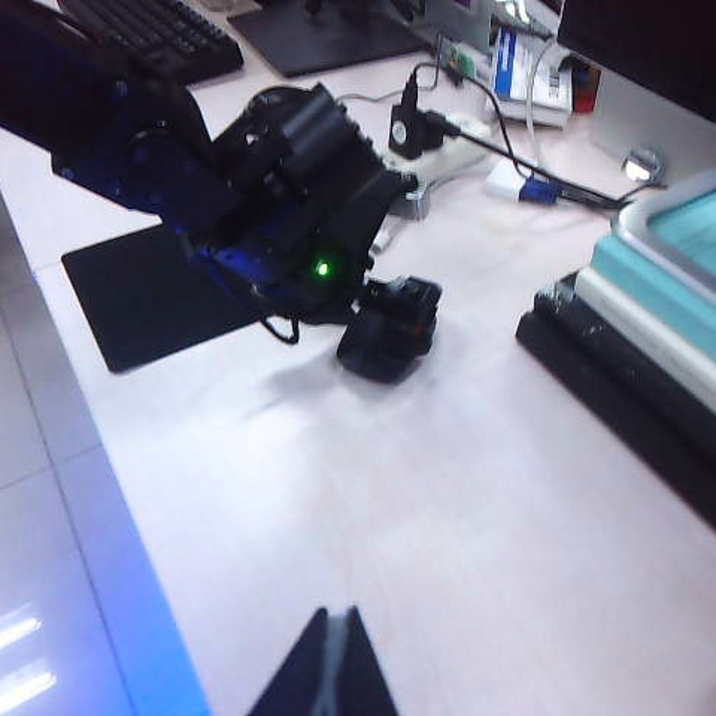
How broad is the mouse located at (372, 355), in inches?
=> Close to 2.4 in.
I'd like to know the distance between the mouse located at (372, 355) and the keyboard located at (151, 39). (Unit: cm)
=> Roughly 64.9 cm in a straight line.
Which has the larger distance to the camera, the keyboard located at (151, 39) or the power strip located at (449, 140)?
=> It would be the keyboard.
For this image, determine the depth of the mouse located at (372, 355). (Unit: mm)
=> 505 mm or so.
